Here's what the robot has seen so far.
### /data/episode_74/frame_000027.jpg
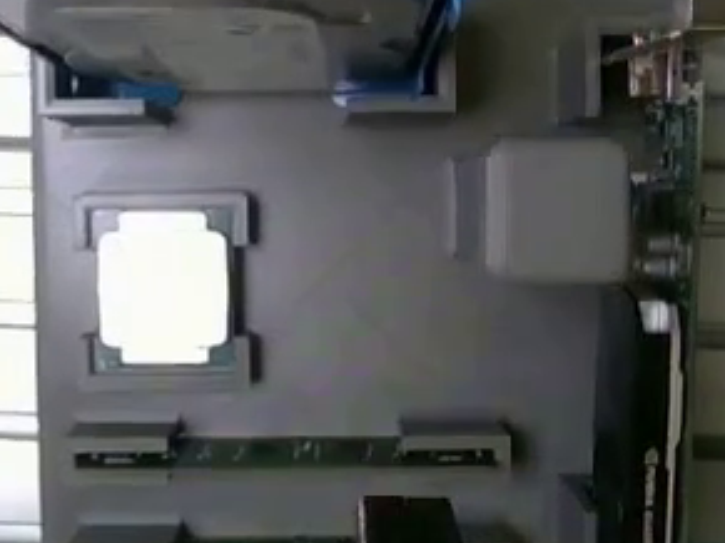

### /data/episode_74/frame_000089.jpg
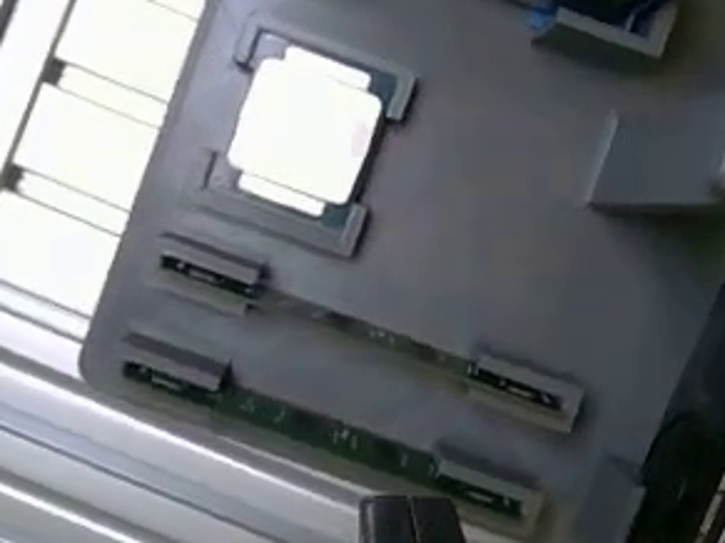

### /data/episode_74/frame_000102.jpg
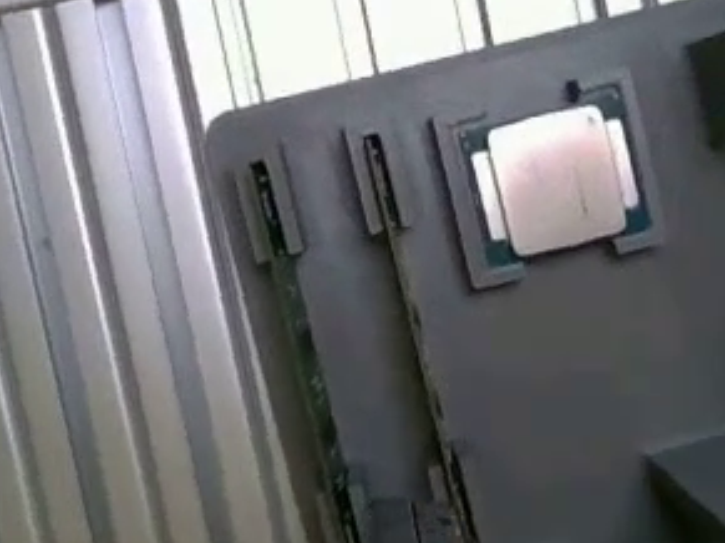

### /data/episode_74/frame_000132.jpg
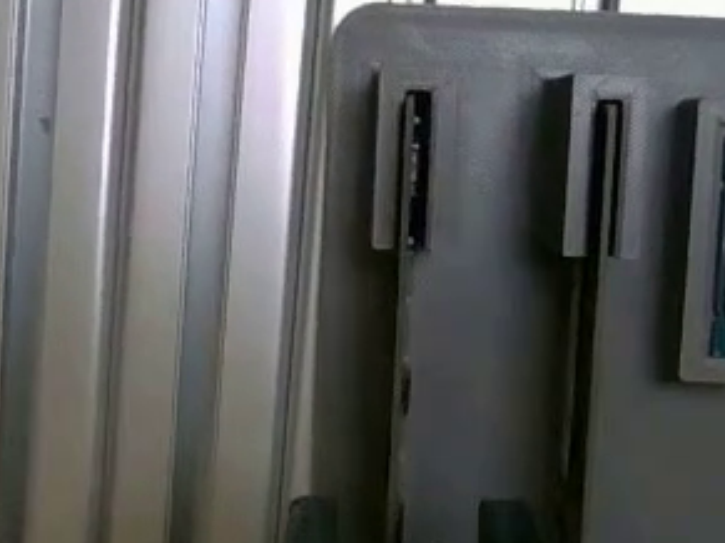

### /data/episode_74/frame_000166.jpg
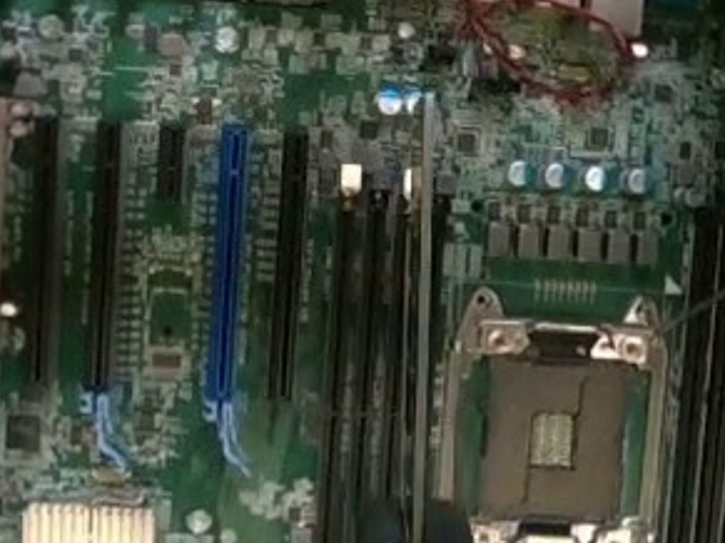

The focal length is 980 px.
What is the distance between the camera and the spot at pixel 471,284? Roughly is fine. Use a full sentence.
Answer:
The camera depth at the spot at pixel 471,284 is 13 in.
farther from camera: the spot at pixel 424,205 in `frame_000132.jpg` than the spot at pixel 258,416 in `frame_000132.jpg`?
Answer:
no
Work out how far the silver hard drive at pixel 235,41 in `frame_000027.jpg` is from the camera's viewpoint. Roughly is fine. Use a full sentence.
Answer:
The silver hard drive at pixel 235,41 in `frame_000027.jpg` lies at roughly 9 in from the camera.
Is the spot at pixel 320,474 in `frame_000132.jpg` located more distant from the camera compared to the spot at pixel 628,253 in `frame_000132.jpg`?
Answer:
yes
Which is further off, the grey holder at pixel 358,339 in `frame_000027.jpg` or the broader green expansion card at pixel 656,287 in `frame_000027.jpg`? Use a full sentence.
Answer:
Checking the grey holder at pixel 358,339 in `frame_000027.jpg` against the broader green expansion card at pixel 656,287 in `frame_000027.jpg`, the farther from the camera turns out to be the grey holder.
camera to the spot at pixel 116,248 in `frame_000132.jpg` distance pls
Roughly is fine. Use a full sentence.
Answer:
The z-distance from the camera to the spot at pixel 116,248 in `frame_000132.jpg` is 8 in.
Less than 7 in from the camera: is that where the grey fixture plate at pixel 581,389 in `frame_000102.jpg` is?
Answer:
no
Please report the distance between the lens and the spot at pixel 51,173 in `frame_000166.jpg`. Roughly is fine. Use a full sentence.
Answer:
As far as I can tell, the spot at pixel 51,173 in `frame_000166.jpg` is 13 in from the camera.
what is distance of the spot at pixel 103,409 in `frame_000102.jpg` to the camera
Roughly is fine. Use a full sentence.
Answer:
The spot at pixel 103,409 in `frame_000102.jpg` lies at roughly 13 in from the camera.
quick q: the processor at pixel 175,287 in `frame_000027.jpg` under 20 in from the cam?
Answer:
yes
